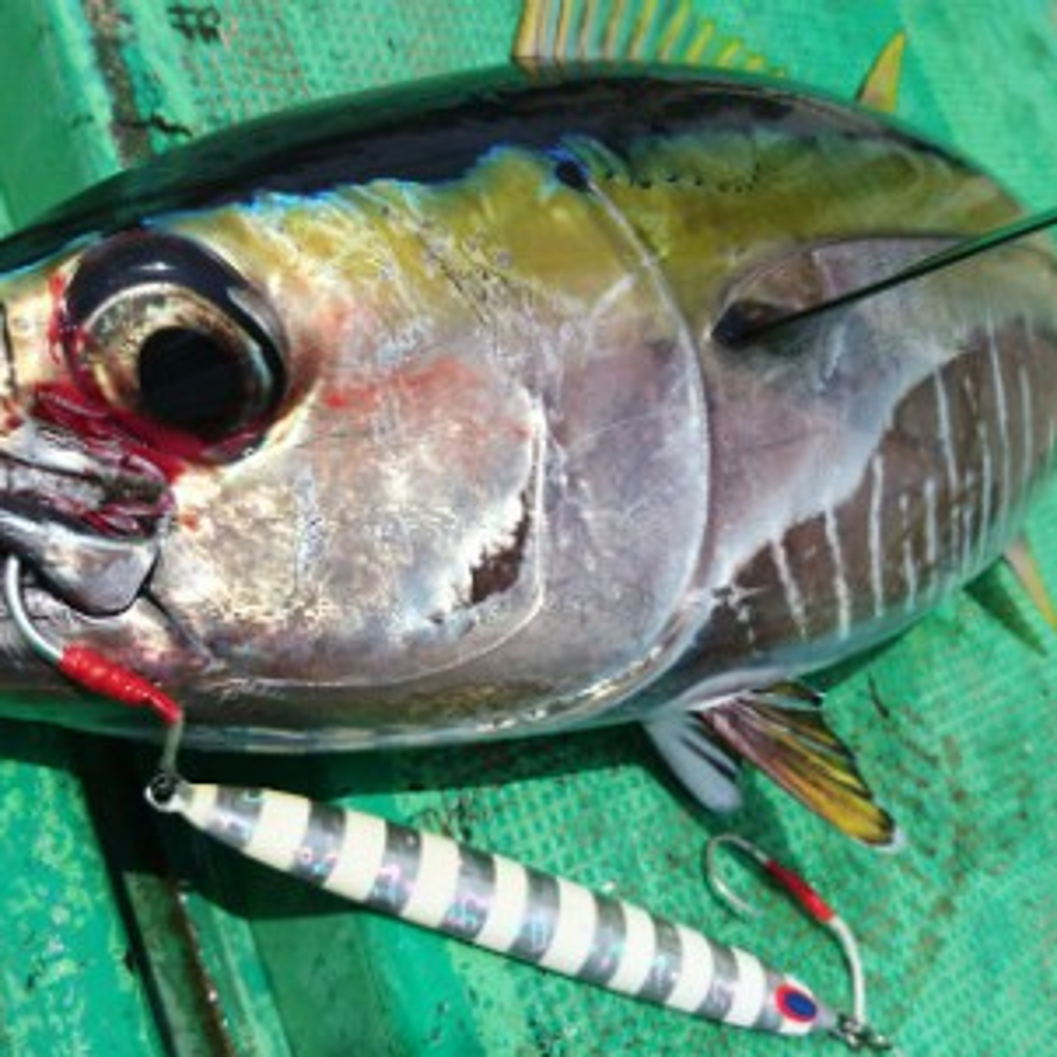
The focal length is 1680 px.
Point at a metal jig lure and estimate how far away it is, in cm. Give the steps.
Location: (474, 880)
Endpoints: (12, 621), (887, 1048)
Span in pixels = √((887 − 12)² + (1048 − 621)²) = 974 px
Real span ≈ 17.0 cm
Depth = focal length × real span / span in pixels = 1680 × 17.0 / 974 = 29.3 cm
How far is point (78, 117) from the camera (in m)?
0.303
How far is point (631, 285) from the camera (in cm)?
24.5
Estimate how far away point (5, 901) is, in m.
0.283
